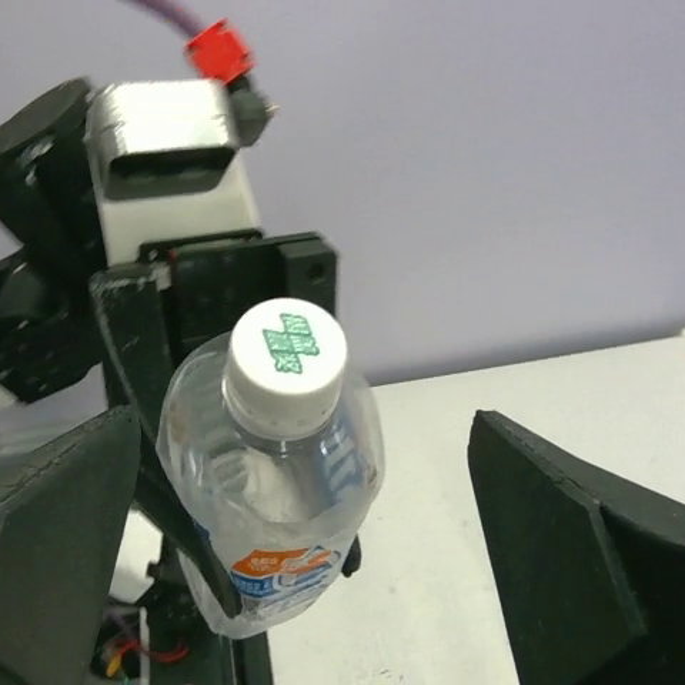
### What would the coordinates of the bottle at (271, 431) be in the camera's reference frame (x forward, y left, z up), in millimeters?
162, 11, -23

